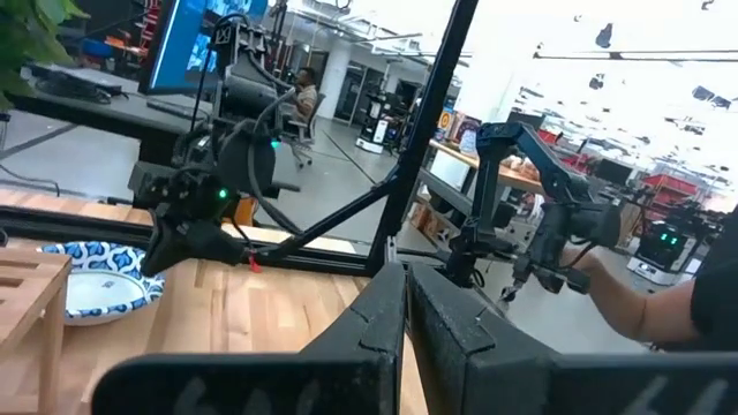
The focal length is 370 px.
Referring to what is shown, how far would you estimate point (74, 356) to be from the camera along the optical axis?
42.3 centimetres

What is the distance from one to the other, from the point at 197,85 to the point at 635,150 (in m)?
4.937

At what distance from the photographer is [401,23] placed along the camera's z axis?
504.2 centimetres

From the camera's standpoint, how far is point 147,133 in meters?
0.972

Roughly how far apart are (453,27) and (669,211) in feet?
16.017

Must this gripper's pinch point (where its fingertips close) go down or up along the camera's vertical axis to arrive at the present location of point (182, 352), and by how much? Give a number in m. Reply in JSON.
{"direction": "down", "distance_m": 0.164}

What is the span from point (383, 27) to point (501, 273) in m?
3.641

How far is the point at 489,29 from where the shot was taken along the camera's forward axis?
12.279 feet

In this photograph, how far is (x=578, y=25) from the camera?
166.72 inches

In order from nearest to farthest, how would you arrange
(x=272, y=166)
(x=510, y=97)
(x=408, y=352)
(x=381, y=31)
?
(x=272, y=166)
(x=408, y=352)
(x=510, y=97)
(x=381, y=31)

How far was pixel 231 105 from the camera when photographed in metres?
0.451

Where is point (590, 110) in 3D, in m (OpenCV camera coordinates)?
(2.622, -1.214, 4.447)

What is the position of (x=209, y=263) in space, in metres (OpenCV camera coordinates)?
(-0.302, 0.097, 0.689)

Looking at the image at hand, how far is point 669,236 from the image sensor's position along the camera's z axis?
13.943 ft

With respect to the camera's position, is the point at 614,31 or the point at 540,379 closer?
the point at 540,379

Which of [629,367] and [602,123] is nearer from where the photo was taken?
[629,367]

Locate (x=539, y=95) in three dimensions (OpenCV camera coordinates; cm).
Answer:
(205.3, -143.1, 457.7)

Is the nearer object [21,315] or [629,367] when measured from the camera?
[629,367]

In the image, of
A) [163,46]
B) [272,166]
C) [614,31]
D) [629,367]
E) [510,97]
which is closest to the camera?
[629,367]

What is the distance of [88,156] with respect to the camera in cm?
301.5

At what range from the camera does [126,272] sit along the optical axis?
22.42 inches

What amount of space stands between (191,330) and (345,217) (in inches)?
13.69

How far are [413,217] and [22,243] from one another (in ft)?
10.756

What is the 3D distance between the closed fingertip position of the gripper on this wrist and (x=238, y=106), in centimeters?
41.5

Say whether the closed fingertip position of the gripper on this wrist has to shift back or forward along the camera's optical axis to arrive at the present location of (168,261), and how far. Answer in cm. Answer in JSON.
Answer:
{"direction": "forward", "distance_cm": 34.1}

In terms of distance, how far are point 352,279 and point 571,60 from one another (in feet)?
15.391

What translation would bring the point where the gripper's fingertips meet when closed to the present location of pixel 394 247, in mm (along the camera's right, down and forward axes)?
(39, 60, 708)
